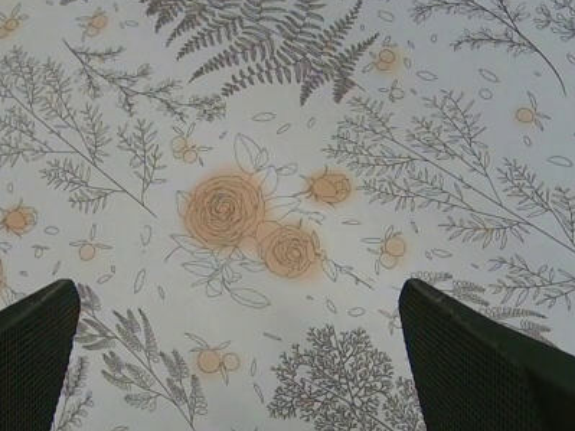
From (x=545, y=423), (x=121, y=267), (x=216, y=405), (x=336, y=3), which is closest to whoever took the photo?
(x=545, y=423)

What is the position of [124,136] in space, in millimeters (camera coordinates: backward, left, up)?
(-317, 93, 45)

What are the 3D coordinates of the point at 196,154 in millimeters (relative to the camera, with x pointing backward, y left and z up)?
(-309, 50, 33)

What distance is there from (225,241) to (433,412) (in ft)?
0.586

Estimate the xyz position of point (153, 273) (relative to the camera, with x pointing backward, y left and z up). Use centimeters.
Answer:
(-28.9, 7.0, -3.0)

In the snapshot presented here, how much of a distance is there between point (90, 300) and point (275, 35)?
0.182m

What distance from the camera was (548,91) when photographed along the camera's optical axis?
303 millimetres

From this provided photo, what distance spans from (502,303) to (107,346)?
0.192 meters

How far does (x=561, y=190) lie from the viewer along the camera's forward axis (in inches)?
11.21

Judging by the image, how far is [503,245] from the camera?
0.913 ft

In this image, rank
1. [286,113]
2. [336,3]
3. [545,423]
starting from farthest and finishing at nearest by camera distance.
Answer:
[336,3] → [286,113] → [545,423]

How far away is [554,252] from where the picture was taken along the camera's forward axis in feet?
0.902

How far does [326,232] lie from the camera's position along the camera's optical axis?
0.945 feet

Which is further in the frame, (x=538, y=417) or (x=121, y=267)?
(x=121, y=267)

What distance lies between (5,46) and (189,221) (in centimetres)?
17.6

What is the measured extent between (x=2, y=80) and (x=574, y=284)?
337 mm

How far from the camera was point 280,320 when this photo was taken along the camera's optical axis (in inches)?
10.85

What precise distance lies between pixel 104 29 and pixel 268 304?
0.201 meters

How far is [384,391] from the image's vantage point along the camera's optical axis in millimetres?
261

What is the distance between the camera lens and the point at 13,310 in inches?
4.52

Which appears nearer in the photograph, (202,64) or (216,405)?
(216,405)

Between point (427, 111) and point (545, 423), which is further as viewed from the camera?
point (427, 111)

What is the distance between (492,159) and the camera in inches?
11.54
